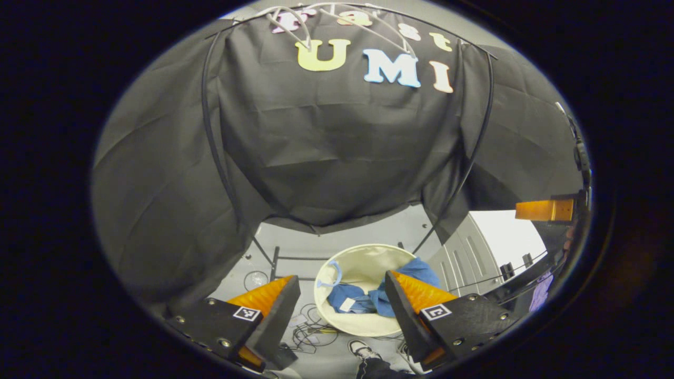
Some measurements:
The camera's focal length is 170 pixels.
the camera and the spot at (214, 106) less than 52 centimeters apart?
(A) No (B) Yes
=> A
the camera and the spot at (278, 128) less than 200 centimeters apart?
(A) Yes (B) No
=> A
the camera and the spot at (385, 192) less than 60 centimeters apart?
(A) Yes (B) No
=> B
